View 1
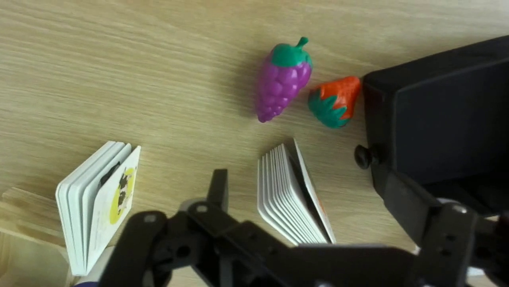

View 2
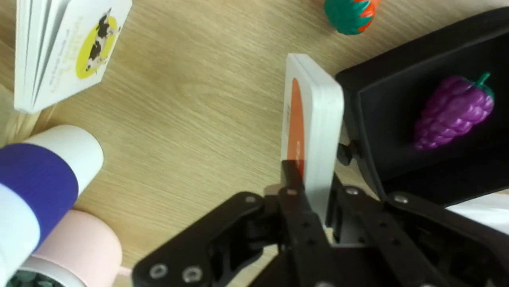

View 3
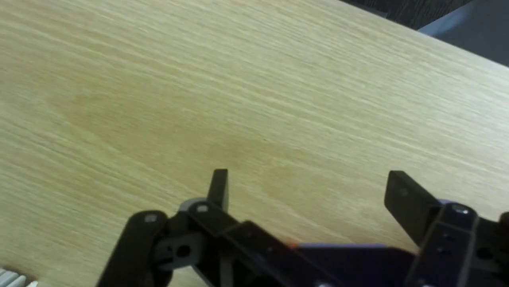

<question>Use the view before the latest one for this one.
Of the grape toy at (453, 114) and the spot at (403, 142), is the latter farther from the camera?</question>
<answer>Yep</answer>
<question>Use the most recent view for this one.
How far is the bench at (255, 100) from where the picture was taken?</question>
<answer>8.5 in</answer>
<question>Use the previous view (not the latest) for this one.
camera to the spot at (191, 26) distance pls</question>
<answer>10.8 in</answer>
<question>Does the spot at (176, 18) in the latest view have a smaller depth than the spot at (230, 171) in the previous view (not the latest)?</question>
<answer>Yep</answer>
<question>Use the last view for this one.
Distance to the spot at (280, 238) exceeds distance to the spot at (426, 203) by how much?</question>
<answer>4.2 in</answer>
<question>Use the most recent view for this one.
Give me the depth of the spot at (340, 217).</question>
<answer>9.0 in</answer>
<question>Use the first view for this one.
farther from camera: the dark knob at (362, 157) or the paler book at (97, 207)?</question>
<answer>The dark knob</answer>
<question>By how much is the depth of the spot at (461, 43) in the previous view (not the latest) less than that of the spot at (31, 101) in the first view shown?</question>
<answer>3.3 in</answer>
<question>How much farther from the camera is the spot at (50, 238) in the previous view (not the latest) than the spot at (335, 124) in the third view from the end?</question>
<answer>1.7 in</answer>
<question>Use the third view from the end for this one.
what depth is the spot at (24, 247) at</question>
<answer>11.9 in</answer>
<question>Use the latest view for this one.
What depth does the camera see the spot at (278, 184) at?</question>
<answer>8.9 in</answer>
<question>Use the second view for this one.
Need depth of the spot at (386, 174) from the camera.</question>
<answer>12.9 in</answer>
